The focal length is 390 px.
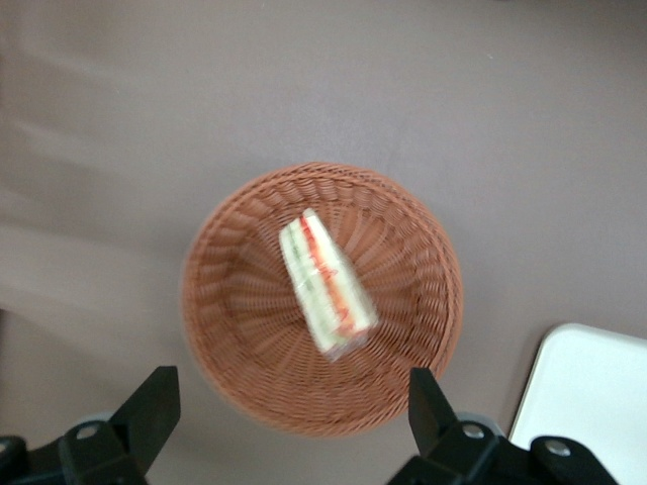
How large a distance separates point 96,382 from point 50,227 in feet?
0.640

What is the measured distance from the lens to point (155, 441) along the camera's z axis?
0.418 ft

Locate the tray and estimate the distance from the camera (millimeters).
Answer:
(591, 405), 468 millimeters

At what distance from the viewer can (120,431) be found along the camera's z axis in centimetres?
11.2

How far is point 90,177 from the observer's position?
44.9 cm

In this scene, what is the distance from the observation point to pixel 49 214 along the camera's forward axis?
1.493 feet

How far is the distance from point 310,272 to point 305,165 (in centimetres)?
10.5

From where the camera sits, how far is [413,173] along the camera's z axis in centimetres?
44.2

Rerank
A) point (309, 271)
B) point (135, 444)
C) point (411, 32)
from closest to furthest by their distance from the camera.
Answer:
point (135, 444), point (309, 271), point (411, 32)

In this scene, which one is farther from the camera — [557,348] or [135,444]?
[557,348]

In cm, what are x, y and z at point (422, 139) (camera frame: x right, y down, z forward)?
(10.7, -12.1, 43.8)

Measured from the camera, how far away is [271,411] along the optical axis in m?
0.434

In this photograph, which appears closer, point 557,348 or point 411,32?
point 411,32

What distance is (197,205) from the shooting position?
1.480 feet

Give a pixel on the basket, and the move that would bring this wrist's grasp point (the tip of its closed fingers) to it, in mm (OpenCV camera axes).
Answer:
[233, 334], offset (-96, 49, 290)

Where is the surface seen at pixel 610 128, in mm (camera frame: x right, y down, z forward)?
(315, -132, 433)

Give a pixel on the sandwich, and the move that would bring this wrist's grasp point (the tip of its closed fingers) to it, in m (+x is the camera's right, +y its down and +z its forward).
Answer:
[327,285], offset (0.013, -0.018, 0.190)

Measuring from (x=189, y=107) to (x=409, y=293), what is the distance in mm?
324

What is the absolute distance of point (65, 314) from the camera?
47.0cm

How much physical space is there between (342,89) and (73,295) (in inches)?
15.65
